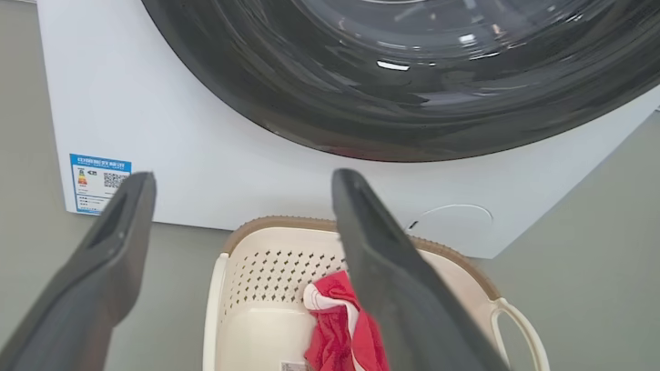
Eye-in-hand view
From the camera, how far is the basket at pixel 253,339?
55.0 centimetres
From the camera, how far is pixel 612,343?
75.8 centimetres
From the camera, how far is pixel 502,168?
55.7 centimetres
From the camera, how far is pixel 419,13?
41.4 centimetres
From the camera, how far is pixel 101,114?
43.6 centimetres
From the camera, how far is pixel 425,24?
41.9 centimetres
